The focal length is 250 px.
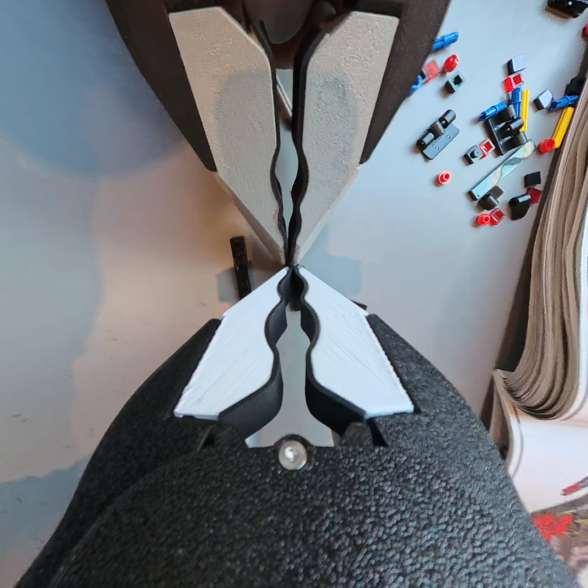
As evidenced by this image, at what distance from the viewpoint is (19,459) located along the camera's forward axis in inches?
6.63

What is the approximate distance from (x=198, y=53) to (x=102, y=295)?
14.4 cm

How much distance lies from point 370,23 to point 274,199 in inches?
2.31

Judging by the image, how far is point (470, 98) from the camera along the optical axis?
0.153 m

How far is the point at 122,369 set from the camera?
0.164 meters

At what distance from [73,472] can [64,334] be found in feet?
0.325

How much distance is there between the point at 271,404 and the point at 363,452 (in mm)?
29

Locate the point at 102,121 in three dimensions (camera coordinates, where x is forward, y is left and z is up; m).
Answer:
(0.141, 0.108, 0.097)

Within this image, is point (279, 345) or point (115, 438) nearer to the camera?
point (115, 438)

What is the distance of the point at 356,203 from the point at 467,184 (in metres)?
0.074

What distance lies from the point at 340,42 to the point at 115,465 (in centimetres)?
12.2

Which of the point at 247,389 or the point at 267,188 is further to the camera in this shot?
the point at 267,188

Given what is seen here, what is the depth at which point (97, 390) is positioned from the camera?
0.542 ft

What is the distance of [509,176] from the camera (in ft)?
0.530

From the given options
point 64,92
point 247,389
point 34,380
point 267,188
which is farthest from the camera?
point 34,380

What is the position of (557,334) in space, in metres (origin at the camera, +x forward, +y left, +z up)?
(0.145, -0.153, -0.024)

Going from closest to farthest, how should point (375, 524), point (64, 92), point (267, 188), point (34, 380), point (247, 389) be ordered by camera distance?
point (375, 524) < point (247, 389) < point (267, 188) < point (64, 92) < point (34, 380)

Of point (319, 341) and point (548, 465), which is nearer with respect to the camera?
point (319, 341)

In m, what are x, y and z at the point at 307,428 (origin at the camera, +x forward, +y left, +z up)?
(0.180, -0.010, -0.097)

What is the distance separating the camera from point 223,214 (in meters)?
0.154

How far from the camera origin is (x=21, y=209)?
0.477ft

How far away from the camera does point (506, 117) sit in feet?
0.497

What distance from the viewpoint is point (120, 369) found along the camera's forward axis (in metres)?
0.164
